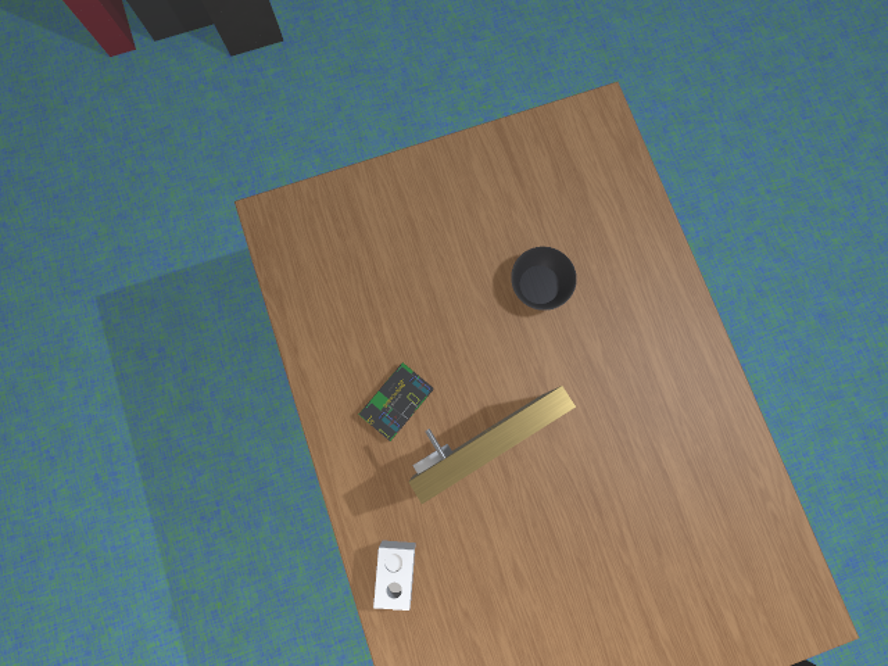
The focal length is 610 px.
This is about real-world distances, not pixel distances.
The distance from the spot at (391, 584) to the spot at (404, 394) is 0.240m.
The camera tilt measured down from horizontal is 80°.
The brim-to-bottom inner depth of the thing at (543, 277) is 0.036m.
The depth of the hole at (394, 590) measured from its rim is 0.030m.
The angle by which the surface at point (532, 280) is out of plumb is 90°.
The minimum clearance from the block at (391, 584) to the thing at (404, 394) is 0.129m.
